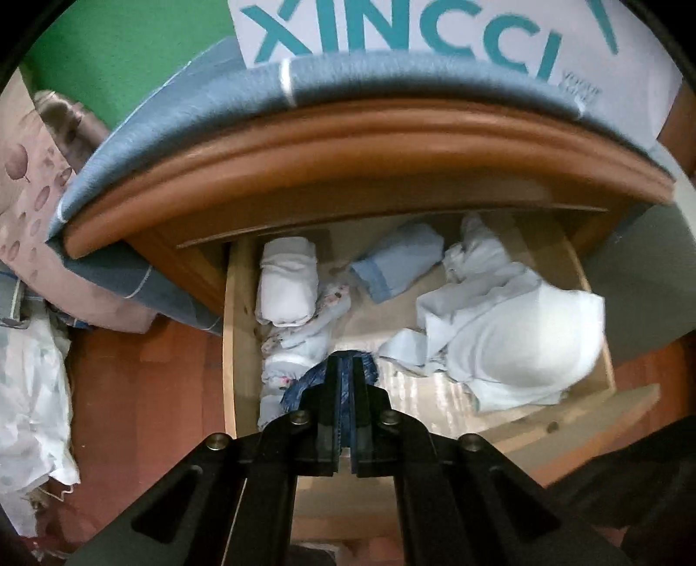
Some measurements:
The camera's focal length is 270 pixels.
| camera-to-pixel [202, 90] distance | 6.6 cm |
| range pixel [418, 244] to pixel [197, 321] | 24.8 cm |
| pixel [313, 272] distance from lens | 25.9 cm |
| nearer the camera, pixel [243, 146] or pixel [418, 244] | pixel [243, 146] |
